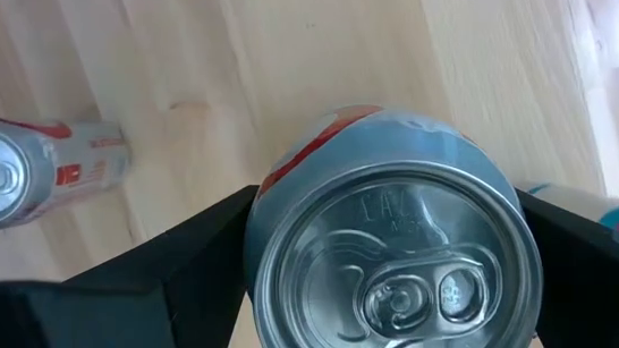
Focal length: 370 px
Question: Between the silver-and-red can seen at (58, 161) and the silver can seen at (392, 259), which would max() with key set to pixel x return, the silver can seen at (392, 259) or the silver-and-red can seen at (58, 161)? Return JSON.
Answer: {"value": "the silver can"}

Question: To crop the silver-and-red can seen at (58, 161) out of this picture while leaving the silver can seen at (392, 259) in, which edge, right or left, should the crop come from? Return JSON.
Answer: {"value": "left"}

Question: Suppose the silver can seen at (392, 259) and the silver-and-red can seen at (58, 161) were aligned directly in front of the lens, one behind the other. Which would hide the other, the silver can seen at (392, 259) or the silver-and-red can seen at (58, 161)? Return JSON.
Answer: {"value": "the silver can"}

